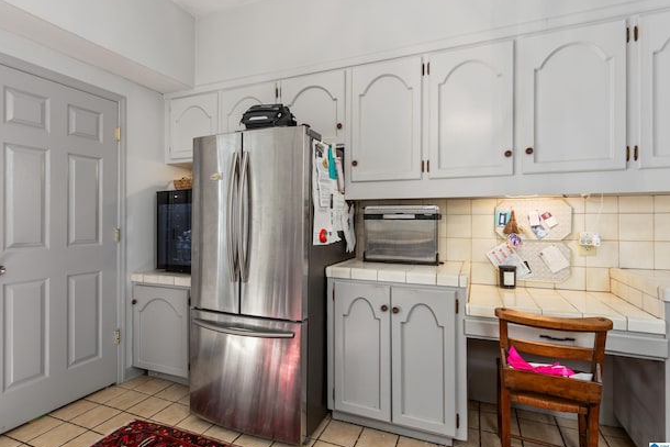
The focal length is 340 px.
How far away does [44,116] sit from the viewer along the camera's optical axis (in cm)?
206

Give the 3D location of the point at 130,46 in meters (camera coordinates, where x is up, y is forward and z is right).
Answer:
(1.15, 2.21, -1.34)

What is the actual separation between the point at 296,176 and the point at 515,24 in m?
1.44

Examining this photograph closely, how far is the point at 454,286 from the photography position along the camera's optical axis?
1754mm

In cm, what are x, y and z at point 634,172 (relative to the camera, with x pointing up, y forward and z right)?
(24, 167, 145)

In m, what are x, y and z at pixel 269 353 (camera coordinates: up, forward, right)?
(-0.69, 1.82, -0.35)

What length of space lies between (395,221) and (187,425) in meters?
1.75

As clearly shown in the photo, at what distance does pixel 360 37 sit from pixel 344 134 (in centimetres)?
61

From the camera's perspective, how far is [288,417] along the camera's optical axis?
179 centimetres

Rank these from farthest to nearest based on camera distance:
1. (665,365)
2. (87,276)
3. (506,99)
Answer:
(87,276) > (506,99) > (665,365)

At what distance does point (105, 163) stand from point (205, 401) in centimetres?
176

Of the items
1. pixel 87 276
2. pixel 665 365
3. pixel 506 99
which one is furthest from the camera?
pixel 87 276

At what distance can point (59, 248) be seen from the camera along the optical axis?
7.05 ft

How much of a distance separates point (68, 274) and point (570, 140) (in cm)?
306

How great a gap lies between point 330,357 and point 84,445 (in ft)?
4.51

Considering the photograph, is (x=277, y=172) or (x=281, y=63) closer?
(x=277, y=172)

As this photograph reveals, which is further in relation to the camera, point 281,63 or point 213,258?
point 281,63

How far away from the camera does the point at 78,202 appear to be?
2255 mm

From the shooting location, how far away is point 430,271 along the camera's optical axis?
6.09 ft

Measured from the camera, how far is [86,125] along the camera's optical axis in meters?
2.29

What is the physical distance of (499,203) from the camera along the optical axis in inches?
87.4

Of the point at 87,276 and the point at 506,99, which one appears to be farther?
the point at 87,276

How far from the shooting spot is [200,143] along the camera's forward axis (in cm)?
205
